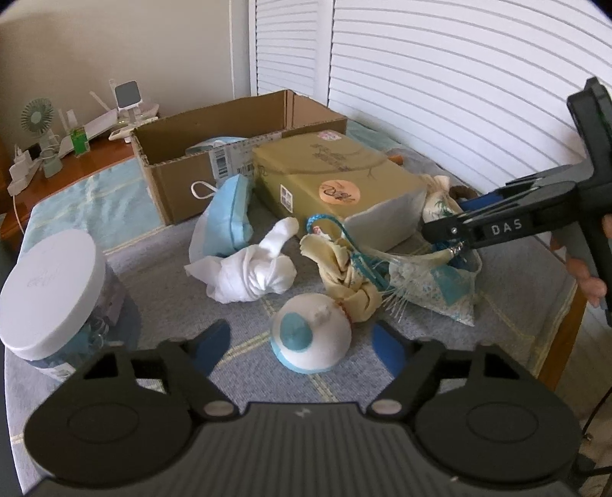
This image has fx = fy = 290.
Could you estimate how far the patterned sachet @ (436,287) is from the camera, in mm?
185 millimeters.
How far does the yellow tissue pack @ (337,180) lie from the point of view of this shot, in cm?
20.5 centimeters.
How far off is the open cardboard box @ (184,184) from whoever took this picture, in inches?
9.2 inches.
